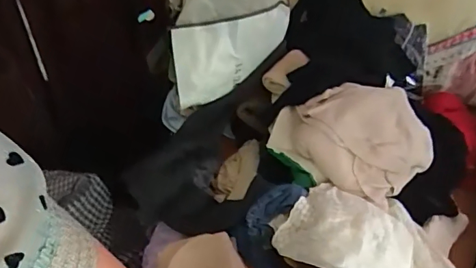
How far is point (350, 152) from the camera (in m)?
0.961
